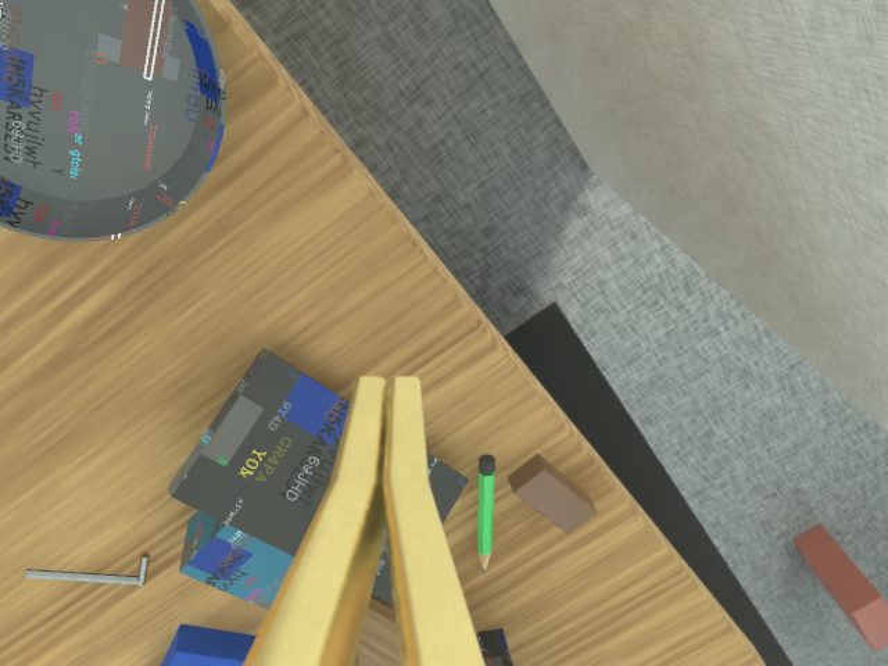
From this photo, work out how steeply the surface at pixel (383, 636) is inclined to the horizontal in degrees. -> ~42°
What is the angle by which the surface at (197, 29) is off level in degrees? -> ~59°
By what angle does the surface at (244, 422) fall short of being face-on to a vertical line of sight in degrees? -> ~29°
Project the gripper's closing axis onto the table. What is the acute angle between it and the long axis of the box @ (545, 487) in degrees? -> ~48°
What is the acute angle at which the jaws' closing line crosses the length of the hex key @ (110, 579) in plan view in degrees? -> ~18°
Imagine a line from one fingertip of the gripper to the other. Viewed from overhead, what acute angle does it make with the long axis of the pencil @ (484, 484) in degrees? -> ~89°
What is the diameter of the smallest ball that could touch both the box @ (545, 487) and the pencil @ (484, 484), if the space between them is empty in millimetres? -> ~8 millimeters
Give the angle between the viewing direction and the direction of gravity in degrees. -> ~32°
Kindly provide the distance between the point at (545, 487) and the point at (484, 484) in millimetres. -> ~34 millimeters
